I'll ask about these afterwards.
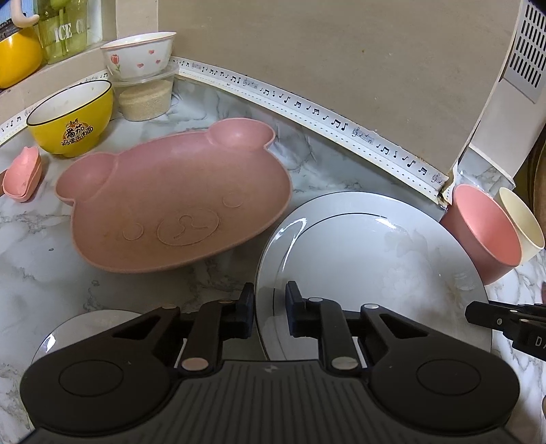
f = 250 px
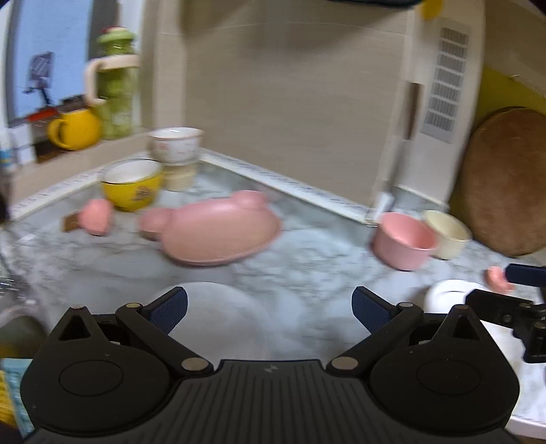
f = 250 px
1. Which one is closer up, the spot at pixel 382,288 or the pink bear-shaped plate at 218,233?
spot at pixel 382,288
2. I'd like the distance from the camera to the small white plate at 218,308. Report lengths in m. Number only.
0.290
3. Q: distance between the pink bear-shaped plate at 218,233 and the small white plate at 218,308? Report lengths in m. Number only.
0.155
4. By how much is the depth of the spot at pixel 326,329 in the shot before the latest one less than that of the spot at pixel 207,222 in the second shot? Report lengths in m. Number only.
0.351
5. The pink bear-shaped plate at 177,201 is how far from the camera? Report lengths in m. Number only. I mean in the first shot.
0.226
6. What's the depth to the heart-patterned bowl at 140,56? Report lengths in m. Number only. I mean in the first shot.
0.240
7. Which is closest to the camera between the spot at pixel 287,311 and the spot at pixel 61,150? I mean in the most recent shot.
spot at pixel 287,311
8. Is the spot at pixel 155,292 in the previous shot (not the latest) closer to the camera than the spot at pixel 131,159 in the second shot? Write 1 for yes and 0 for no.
1
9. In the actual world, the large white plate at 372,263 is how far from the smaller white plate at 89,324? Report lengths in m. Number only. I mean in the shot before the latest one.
0.229
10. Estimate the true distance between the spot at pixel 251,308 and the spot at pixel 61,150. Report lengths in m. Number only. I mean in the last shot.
0.485
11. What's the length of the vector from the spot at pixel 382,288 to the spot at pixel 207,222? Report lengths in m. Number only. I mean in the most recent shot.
0.302
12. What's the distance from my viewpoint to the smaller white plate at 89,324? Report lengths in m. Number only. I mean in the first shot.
0.144
